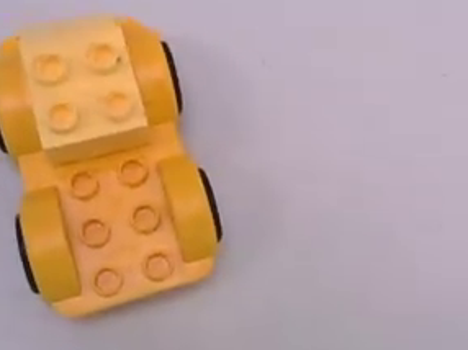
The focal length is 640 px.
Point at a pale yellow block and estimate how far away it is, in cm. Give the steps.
Location: (87, 100)
Endpoints: (66, 21), (100, 154)
Size in the image = √((100 - 66)² + (154 - 21)²) = 137 px
Actual size ≈ 4.3 cm
Depth = focal length × actual size / size in the image = 640 × 4.3 / 137 = 20.1 cm
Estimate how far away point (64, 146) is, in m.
0.188
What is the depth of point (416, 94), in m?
0.263
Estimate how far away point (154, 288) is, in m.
0.203
